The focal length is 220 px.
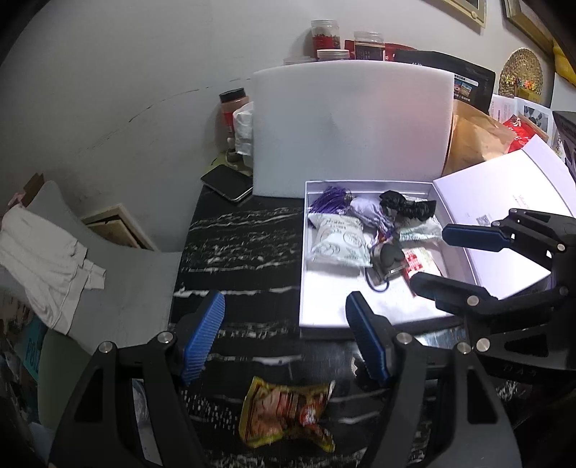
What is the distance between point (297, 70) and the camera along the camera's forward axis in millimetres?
298

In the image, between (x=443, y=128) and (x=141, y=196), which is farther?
(x=141, y=196)

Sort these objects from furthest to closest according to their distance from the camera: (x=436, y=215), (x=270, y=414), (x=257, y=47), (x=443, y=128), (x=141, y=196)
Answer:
(x=141, y=196), (x=257, y=47), (x=436, y=215), (x=443, y=128), (x=270, y=414)

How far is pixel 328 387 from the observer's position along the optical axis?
0.185m

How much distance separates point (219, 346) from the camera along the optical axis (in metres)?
0.252

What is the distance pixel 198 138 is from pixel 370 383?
2.098 ft

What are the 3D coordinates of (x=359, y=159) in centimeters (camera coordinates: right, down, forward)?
(12.2, -12.0, 33.6)

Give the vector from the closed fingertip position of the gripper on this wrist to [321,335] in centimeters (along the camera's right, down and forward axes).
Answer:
(4.3, 8.5, 10.4)

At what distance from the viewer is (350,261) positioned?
272mm

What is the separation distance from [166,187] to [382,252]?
665mm

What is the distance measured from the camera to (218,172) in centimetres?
48.9

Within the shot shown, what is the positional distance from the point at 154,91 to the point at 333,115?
18.01 inches

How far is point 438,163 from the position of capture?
0.952ft

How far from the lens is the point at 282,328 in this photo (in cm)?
26.1

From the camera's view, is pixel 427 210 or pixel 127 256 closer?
pixel 427 210

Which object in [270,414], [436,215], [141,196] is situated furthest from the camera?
[141,196]

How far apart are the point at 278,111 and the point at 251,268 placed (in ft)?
0.881

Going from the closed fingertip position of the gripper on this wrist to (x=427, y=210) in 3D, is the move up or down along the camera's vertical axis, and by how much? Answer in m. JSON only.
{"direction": "up", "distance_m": 0.063}

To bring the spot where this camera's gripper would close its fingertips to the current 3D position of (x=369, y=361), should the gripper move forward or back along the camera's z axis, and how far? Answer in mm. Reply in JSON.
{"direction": "back", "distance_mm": 62}

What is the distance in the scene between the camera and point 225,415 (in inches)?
7.52

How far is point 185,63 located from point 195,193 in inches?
16.14

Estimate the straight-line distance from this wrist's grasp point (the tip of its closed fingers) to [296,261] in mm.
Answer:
195

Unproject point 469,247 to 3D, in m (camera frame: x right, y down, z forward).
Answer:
(0.147, 0.012, 0.131)

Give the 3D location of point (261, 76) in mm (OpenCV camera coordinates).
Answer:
(-42, -281, 326)

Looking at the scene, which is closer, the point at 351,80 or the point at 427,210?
the point at 427,210

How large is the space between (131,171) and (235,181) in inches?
16.76

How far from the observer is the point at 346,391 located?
0.199 metres
